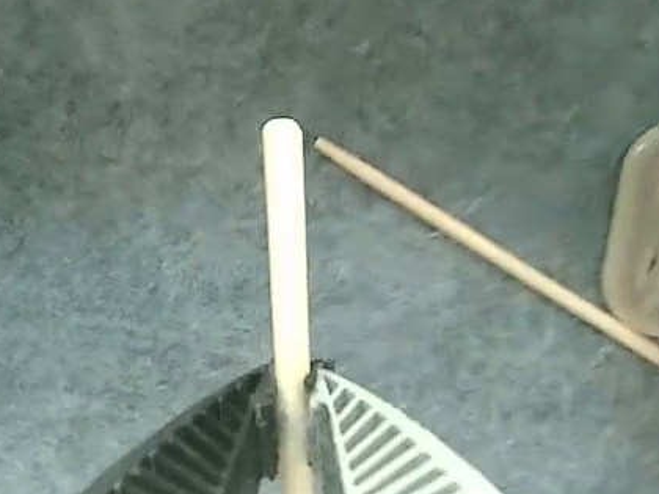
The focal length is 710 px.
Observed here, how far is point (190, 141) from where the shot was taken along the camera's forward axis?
0.859ft

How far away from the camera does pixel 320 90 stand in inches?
10.25

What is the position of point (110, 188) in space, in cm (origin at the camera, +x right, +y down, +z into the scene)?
(-8.1, -2.2, 26.2)

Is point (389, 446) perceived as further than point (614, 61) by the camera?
No

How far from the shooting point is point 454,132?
258mm

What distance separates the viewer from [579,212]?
25.6cm

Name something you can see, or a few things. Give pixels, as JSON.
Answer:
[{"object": "chopstick", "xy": [283, 257]}]

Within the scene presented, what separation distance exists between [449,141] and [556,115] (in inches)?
1.50

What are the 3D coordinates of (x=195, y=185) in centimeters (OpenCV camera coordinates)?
(-4.9, -2.3, 26.1)

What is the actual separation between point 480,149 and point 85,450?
0.600 ft

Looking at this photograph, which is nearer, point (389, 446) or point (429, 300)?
point (389, 446)

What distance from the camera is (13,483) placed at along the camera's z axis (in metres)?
0.260

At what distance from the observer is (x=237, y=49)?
26.2 centimetres

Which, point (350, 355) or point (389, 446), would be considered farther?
point (350, 355)

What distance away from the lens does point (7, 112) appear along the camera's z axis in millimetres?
265

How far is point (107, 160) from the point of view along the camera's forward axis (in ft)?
0.862

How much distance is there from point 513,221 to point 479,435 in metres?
0.078

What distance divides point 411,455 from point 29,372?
0.202 metres
